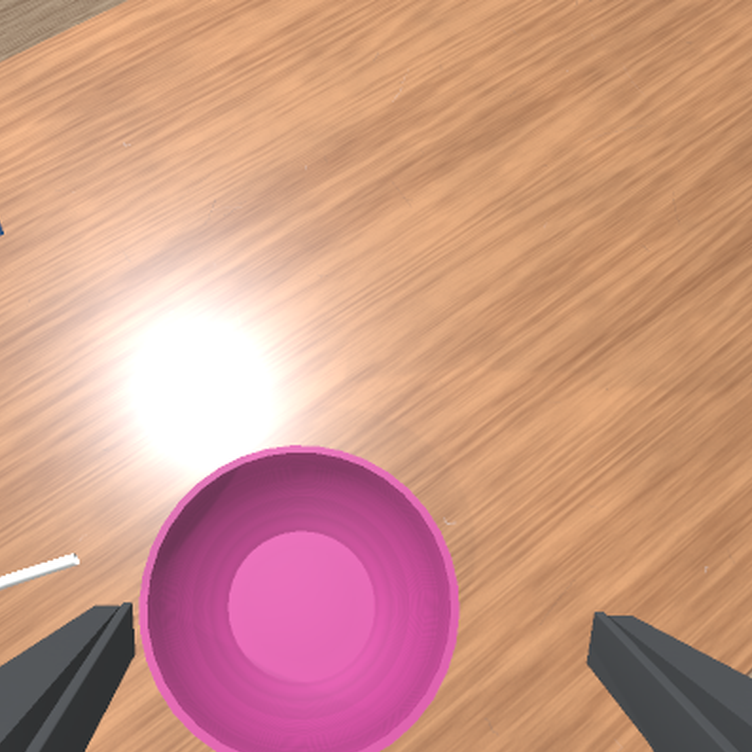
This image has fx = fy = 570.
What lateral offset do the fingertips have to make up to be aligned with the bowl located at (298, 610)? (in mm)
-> 15 millimetres left
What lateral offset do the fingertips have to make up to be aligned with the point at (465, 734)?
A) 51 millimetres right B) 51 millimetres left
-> A)
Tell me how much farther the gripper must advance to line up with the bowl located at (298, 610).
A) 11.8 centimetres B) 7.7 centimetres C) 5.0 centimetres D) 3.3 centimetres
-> A)
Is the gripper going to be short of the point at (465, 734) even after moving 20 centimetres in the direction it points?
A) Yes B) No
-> B)
